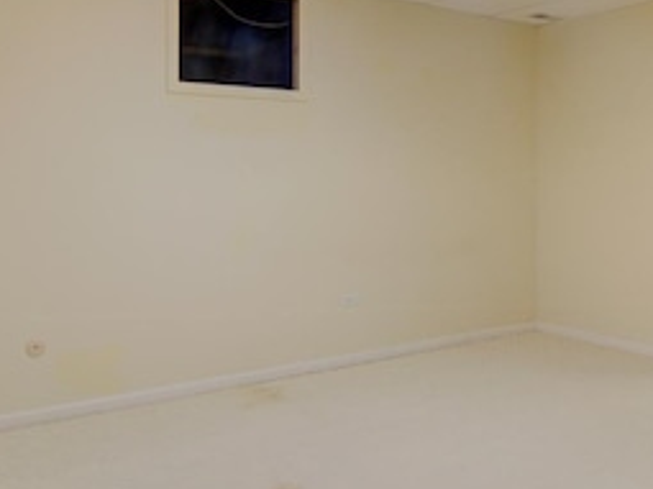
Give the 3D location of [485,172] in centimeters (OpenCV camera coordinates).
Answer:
(120, -56, 492)

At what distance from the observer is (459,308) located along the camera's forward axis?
16.1ft

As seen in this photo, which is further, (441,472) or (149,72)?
(149,72)

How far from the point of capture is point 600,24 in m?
4.59

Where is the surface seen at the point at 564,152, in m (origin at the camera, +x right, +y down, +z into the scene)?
(1.82, -0.73, 4.97)

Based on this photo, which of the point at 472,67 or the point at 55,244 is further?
the point at 472,67

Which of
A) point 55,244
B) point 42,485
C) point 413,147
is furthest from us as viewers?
point 413,147

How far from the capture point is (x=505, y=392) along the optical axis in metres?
3.85

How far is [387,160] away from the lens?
442 centimetres

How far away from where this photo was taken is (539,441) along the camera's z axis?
125 inches

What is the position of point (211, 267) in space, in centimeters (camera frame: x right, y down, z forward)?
(-65, 11, 381)

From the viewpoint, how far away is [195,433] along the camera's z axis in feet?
10.8

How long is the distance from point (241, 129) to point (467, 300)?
7.12 ft

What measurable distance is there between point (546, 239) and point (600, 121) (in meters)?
1.00

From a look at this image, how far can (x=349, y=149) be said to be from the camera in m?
4.24

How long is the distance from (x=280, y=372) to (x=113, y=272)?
3.94ft

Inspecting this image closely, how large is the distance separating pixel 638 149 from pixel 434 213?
1461 millimetres

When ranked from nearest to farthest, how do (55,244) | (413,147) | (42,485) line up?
(42,485), (55,244), (413,147)

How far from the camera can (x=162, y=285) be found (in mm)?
3670

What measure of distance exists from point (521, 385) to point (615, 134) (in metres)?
1.93

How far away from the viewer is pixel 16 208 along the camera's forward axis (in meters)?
3.23

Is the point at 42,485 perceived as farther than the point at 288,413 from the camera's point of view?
No

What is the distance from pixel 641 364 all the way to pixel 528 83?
2206 millimetres
